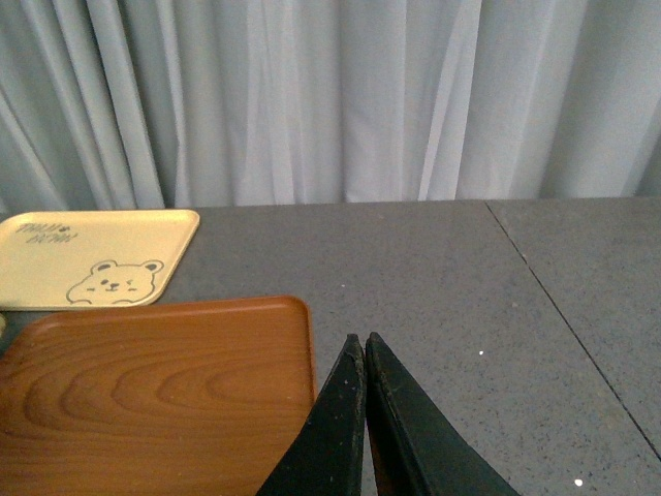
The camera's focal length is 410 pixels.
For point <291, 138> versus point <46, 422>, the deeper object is point <291, 138>.
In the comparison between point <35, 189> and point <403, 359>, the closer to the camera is point <403, 359>.
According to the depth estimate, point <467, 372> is 0.392m from the camera.
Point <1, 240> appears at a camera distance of 0.601m.
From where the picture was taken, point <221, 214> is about 0.669m away.
